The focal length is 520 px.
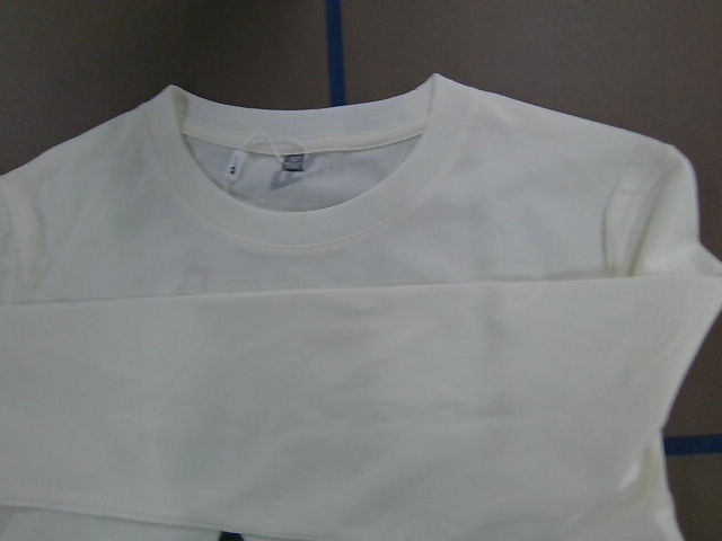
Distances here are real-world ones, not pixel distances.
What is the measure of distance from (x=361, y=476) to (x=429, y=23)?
0.273 m

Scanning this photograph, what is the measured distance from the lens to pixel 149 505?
307 millimetres

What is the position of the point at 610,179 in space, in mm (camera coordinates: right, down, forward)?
(140, -50, 295)

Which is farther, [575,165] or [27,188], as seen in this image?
[27,188]

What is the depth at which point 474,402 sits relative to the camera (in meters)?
0.287

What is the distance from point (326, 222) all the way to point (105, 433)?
18.7 centimetres

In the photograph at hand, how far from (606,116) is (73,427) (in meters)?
0.370

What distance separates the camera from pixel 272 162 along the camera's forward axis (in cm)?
32.5

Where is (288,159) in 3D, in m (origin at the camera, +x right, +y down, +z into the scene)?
(-0.046, -0.068, 0.323)

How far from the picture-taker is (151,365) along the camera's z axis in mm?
319

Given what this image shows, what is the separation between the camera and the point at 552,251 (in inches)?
11.63

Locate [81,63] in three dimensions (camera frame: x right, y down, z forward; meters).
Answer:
(-0.191, -0.140, 0.354)

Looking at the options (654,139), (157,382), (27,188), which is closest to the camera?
(654,139)

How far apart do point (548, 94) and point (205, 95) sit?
8.39 inches

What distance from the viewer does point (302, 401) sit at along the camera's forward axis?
0.996ft

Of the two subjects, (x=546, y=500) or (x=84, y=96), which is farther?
(x=84, y=96)

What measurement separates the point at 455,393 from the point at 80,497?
0.235 meters

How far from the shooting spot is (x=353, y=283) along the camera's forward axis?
1.010 ft

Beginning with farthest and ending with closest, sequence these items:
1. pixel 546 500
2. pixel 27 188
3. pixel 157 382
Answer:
pixel 27 188 → pixel 157 382 → pixel 546 500

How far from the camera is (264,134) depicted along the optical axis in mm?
328

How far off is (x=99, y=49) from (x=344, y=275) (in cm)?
23.1

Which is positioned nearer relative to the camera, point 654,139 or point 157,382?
point 654,139

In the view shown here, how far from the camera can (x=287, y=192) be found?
1.056 ft
